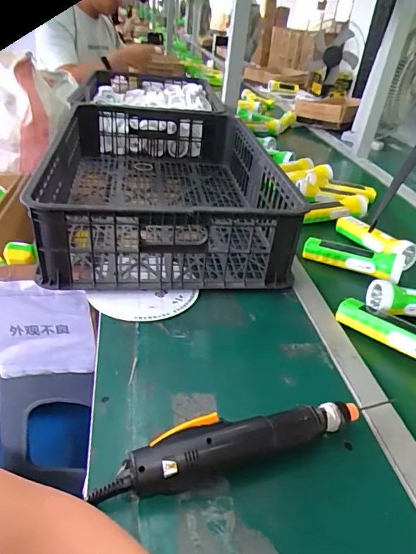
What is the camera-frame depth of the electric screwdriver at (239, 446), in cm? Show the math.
Edges: (87, 501), (353, 403)
Actual span across the view ≈ 28.2 cm
Span in the image = sqrt((353 - 87)^2 + (501 - 403)^2) = 283 px
Focal length ≈ 420 px
Distance = focal length * actual span / span in the image = 420 * 28.2 / 283 = 41.9 cm
